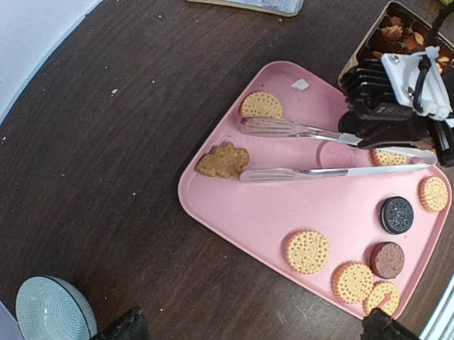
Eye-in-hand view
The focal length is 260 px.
Is the gripper's right side, from the camera's view, the side facing the round cookie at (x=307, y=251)?
[A] no
[B] yes
[B] yes
If I add a logo on one half, which half keeps it off the round cookie, right or left?
[A] left
[B] right
[A] left
